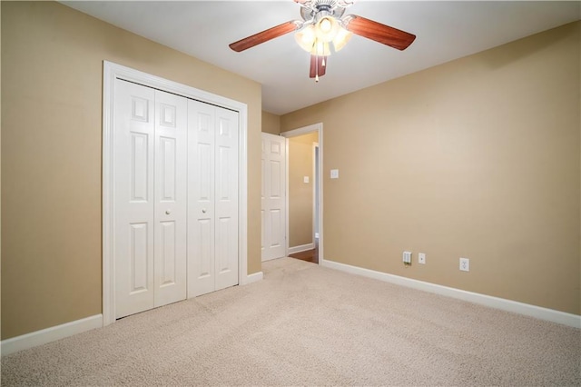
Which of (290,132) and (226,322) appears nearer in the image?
(226,322)

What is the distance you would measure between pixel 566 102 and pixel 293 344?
2.93m

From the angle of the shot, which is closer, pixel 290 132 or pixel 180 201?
pixel 180 201

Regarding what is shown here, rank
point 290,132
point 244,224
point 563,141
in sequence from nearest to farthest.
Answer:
1. point 563,141
2. point 244,224
3. point 290,132

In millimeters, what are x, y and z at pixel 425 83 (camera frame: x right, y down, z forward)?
(1529, -1251, 2957)

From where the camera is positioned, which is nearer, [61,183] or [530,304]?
[61,183]

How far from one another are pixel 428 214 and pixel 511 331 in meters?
1.24

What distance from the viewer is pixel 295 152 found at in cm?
485

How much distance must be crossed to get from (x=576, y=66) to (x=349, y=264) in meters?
2.95

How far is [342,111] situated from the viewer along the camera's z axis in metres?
3.75

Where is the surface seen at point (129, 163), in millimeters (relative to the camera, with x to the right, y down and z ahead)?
(-1399, -256, 2264)

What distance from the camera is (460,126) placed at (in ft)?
8.87

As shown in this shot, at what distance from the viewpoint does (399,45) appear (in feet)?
5.50

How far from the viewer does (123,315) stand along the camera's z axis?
2.22 m

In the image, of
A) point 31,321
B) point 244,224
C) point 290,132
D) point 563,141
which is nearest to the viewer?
point 31,321

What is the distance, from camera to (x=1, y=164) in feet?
5.58

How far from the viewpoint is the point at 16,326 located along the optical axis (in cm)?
176

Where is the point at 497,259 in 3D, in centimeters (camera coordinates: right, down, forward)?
(197, 63, 249)

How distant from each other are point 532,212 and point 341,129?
2.29 meters

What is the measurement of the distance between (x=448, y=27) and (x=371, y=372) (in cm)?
268

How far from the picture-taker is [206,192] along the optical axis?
281cm

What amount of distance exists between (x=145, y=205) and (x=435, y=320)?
2.73 meters

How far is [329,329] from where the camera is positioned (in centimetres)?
206
